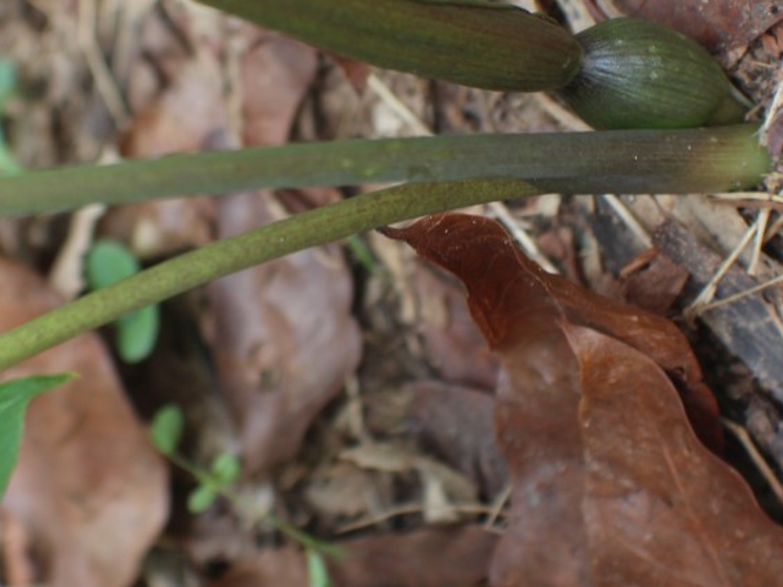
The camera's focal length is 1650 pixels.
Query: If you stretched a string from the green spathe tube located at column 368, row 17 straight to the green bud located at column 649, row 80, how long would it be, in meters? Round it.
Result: 0.04m
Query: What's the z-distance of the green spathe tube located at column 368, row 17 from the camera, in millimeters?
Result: 178mm
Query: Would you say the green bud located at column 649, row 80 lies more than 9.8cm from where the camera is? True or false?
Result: True
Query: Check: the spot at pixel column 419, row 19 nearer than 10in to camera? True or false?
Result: True
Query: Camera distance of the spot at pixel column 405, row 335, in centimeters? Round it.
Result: 24cm
